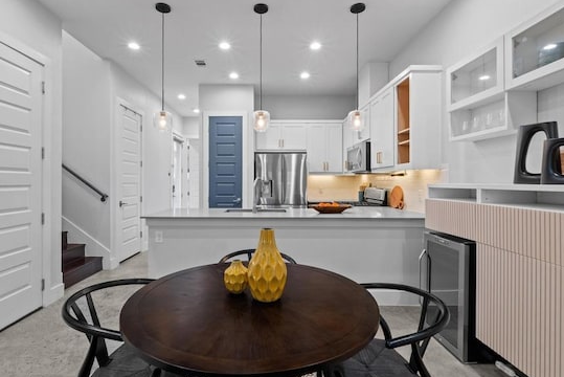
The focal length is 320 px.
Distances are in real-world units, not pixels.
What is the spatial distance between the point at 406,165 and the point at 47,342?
11.7 feet

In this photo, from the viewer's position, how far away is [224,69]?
4.80 m

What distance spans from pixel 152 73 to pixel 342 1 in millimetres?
3273

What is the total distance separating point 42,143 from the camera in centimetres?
295

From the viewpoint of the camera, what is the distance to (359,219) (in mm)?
3185

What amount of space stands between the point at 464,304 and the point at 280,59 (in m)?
3.63

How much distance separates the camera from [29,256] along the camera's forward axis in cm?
284

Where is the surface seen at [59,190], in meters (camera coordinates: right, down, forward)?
(-2.33, 0.02, 3.22)

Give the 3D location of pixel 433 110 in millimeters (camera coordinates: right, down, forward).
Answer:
(1495, -772, 3216)

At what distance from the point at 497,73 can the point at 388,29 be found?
179 cm

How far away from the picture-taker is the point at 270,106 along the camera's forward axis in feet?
20.4

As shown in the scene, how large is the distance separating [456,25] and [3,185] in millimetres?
4217

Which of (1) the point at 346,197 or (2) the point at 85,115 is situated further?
(1) the point at 346,197

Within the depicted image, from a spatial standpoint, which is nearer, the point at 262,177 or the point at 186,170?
the point at 262,177

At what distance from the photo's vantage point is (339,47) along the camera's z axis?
13.5 feet

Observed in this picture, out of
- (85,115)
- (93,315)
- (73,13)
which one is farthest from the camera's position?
(85,115)

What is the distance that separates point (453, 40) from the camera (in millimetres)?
3073

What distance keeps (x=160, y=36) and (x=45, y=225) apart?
2.44 m

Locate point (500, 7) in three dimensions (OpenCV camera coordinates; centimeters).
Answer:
(165, -136, 247)

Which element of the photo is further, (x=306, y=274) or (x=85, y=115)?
(x=85, y=115)

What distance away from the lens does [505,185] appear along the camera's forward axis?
199 centimetres

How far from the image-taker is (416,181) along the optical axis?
3830 millimetres

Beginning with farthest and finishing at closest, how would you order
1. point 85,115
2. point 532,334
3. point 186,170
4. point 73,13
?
point 186,170, point 85,115, point 73,13, point 532,334
